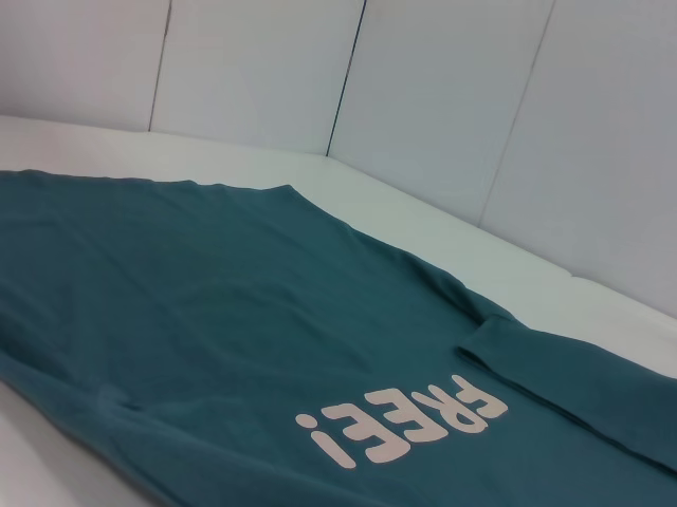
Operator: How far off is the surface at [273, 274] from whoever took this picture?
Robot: about 60.0 centimetres
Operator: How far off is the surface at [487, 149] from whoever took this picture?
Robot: about 105.6 centimetres
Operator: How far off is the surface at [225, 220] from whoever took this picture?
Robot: about 71.3 centimetres
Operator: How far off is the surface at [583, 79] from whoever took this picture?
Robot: about 94.0 centimetres
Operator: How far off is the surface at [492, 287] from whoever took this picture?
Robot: about 75.9 centimetres
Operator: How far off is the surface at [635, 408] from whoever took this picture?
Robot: about 49.1 centimetres
